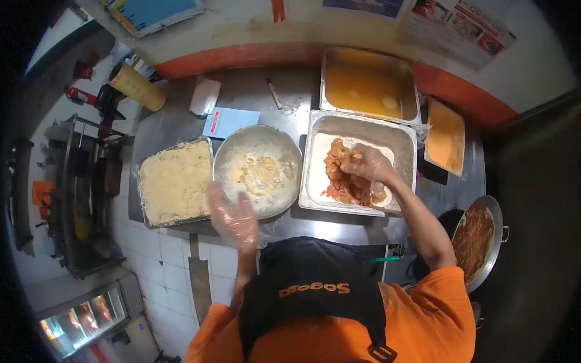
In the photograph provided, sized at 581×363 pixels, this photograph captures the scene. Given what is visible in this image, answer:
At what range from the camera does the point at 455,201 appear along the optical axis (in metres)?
0.810

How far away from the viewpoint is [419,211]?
13.26 inches

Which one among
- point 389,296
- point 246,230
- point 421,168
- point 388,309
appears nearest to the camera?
point 388,309

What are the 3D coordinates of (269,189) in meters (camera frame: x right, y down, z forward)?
(-0.067, 0.025, 0.629)

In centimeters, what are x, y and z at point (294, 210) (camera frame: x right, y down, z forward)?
(1.1, 9.6, 63.2)

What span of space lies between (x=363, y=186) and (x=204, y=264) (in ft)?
5.003

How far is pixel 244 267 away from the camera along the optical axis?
39.5cm

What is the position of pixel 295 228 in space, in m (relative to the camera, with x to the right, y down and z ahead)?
(0.016, 0.159, 0.643)

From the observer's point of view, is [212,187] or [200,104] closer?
[212,187]

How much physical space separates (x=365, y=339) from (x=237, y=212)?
0.326m

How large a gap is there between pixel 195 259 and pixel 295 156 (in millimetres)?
1457

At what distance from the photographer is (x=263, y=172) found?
63.8 cm

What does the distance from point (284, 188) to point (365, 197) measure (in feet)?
0.841

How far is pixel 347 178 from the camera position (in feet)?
1.867

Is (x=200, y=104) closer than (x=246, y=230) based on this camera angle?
No

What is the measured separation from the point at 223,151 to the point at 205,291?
1.520m

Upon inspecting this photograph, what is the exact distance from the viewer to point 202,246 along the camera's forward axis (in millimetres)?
1490

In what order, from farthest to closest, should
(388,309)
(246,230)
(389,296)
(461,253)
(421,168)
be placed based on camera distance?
(421,168) → (461,253) → (246,230) → (389,296) → (388,309)

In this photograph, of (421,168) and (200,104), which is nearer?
(200,104)

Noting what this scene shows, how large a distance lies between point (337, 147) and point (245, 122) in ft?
1.060

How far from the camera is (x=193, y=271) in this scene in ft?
4.771

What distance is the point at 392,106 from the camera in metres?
0.590

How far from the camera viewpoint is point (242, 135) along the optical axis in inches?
22.28
